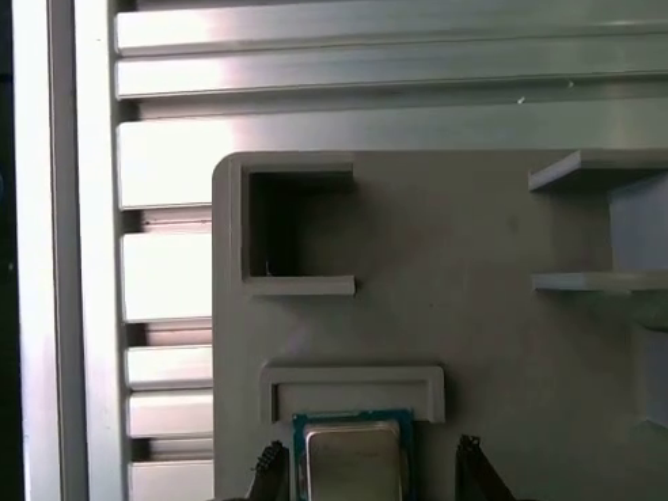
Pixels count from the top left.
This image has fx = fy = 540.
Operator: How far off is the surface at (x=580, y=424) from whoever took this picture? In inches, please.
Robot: 7.0 in
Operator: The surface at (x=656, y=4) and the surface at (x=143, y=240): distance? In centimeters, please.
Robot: 20.2 cm
